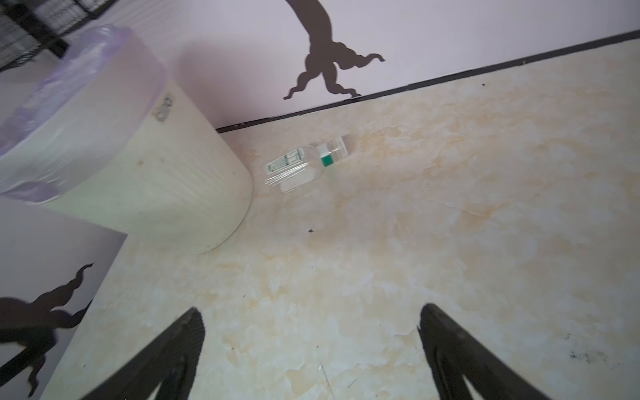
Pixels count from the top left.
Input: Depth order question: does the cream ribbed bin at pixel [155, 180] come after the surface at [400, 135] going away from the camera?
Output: no
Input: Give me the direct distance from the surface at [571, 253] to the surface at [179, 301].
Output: 586 millimetres
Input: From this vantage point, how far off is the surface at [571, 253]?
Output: 252 millimetres
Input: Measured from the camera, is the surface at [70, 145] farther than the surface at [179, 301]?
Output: no
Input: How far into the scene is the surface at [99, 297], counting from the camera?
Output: 519 millimetres
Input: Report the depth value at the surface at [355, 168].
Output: 423 millimetres
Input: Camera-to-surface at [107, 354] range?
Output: 430 millimetres
